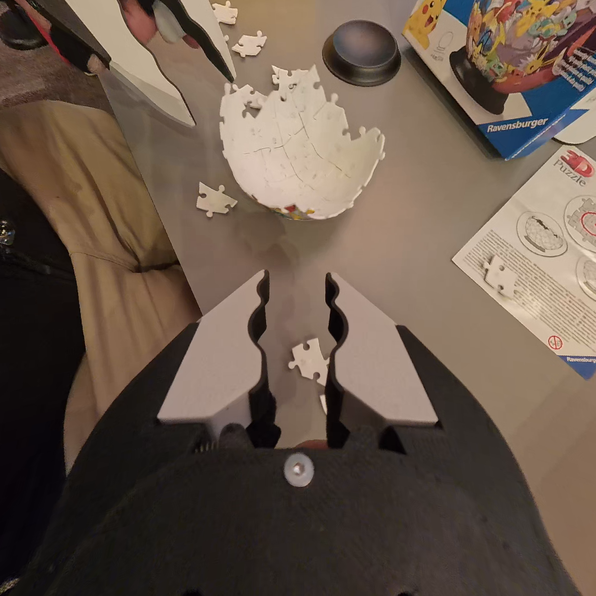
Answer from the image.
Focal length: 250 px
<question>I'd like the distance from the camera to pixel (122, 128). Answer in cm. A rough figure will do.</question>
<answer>25 centimeters.</answer>
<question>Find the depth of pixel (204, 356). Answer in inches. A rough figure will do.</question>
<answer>3 inches.</answer>
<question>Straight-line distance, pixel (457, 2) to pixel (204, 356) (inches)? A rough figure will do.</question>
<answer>15 inches.</answer>
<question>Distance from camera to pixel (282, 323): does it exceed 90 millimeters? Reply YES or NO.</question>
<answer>YES.</answer>
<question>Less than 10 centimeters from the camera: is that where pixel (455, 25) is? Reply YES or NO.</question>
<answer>NO.</answer>
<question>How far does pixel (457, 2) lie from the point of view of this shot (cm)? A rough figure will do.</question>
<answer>24 centimeters.</answer>
